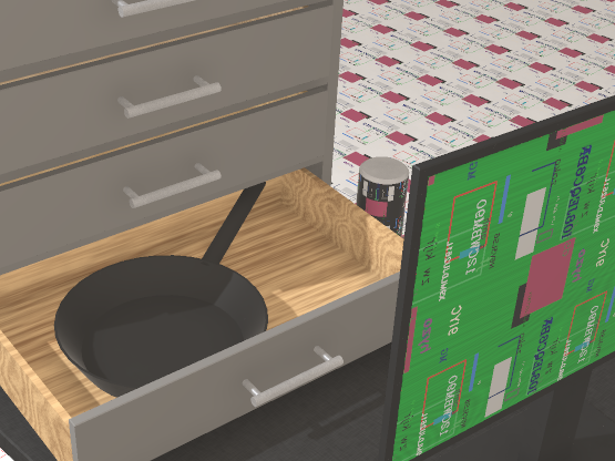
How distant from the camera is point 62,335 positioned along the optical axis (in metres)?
1.205

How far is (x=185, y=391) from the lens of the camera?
42.84 inches

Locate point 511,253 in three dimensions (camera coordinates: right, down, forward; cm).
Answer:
(16.5, 1.8, 86.4)

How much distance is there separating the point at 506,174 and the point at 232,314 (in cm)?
56.3

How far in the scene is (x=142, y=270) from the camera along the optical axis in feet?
4.319

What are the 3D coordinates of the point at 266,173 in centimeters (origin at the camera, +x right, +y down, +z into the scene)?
(-5.2, -7.2, 135.8)

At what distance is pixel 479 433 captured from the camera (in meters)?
1.184

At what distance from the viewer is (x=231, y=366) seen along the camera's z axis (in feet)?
3.652

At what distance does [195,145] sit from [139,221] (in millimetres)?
113

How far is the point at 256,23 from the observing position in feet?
4.047

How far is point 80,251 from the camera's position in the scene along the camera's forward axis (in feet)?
4.377

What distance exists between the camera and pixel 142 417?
1.066m

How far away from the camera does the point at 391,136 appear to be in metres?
2.973

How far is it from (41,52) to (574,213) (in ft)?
1.795

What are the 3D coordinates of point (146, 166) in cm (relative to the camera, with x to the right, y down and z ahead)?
(-18.3, -7.3, 123.3)
